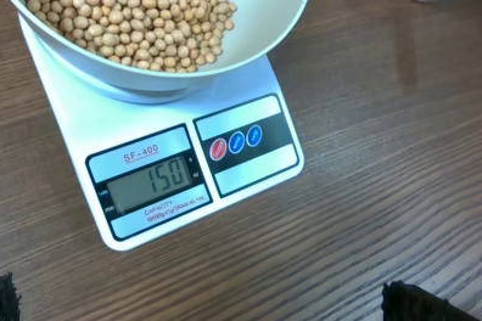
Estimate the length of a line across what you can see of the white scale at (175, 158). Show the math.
Real span ≈ 14.9 cm
Edges: (65, 138), (268, 61)
Span in the image = √((268 - 65)² + (138 - 61)²) = 217 px
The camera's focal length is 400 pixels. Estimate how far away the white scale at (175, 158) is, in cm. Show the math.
Depth = focal length · real span / span in the image = 400 · 14.9 / 217 = 27.5 cm
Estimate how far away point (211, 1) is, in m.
0.251
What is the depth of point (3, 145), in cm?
24.2
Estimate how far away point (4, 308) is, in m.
0.090
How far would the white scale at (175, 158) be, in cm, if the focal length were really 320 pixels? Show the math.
Depth = focal length · real span / span in the image = 320 · 14.9 / 217 = 22.0 cm
